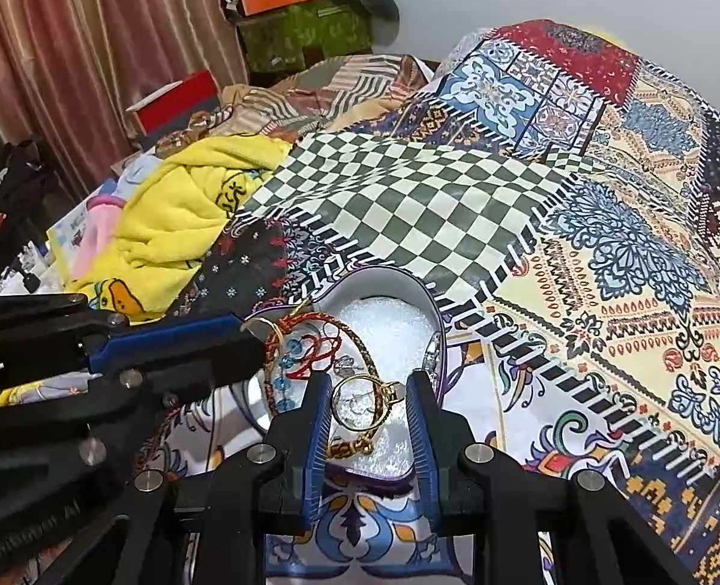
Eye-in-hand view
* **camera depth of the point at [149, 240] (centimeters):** 38.9
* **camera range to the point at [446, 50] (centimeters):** 129.4
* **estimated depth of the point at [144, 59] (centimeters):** 120.8
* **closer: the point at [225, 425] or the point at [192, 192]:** point at [225, 425]
